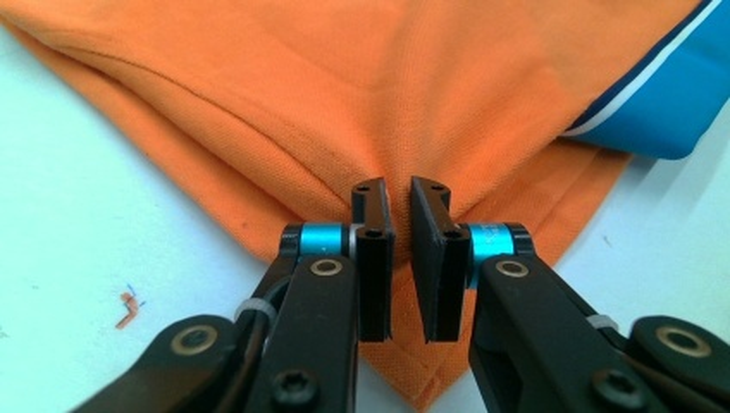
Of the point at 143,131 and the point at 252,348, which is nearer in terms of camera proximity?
the point at 252,348

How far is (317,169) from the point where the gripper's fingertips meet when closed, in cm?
3.1

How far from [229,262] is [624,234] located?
0.470 ft

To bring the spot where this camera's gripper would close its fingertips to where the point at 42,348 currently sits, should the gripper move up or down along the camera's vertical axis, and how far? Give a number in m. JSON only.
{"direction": "down", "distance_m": 0.034}

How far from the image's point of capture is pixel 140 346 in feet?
0.365

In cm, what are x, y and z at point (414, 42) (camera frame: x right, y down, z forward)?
(2.0, -6.8, 15.4)

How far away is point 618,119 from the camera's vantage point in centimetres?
14.1

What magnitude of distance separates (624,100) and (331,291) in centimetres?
14.0

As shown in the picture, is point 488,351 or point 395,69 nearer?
point 488,351

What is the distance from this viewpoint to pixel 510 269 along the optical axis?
0.075 meters

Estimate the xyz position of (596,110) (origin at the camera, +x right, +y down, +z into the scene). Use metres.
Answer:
(0.084, -0.035, 0.134)

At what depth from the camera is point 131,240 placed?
0.129 metres

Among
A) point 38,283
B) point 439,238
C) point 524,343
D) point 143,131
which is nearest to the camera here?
point 524,343

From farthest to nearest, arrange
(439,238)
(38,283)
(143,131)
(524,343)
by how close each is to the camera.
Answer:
(143,131) > (38,283) > (439,238) > (524,343)

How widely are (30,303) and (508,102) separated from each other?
176 mm

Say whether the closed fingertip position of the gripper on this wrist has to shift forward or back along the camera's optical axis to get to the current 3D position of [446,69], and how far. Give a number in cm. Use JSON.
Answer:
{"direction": "forward", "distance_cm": 3.4}

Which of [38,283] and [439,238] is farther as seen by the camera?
[38,283]

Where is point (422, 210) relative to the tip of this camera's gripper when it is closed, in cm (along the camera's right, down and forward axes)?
(0.4, -0.6, -2.2)

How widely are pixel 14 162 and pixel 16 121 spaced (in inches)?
0.93

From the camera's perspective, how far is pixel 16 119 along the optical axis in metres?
0.155

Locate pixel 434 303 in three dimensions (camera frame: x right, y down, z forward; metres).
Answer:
(0.015, 0.021, 0.083)

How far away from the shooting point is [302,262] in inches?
2.93

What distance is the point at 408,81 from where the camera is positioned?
137 millimetres

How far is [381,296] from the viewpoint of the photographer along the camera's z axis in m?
0.083

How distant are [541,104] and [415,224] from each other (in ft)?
0.261

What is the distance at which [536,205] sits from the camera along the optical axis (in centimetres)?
12.7

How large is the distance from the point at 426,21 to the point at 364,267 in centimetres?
12.6
